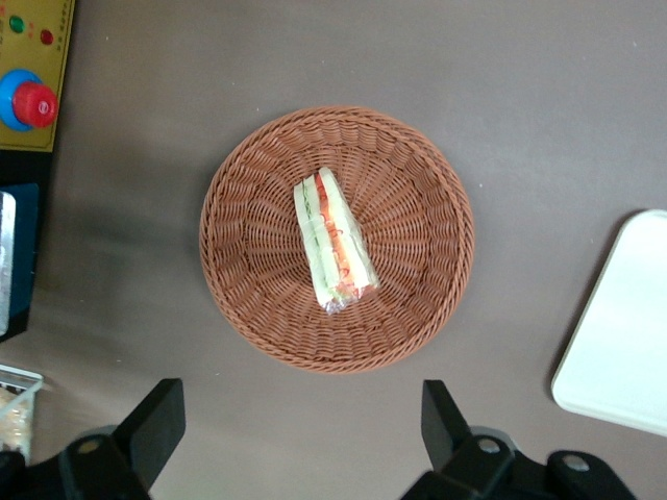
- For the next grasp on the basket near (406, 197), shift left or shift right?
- Right, judging by the image.
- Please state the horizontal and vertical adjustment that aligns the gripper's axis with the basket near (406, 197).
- Shift 3.7 in right and 2.7 in up.
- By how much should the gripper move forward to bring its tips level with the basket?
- Looks like 12.1 in.
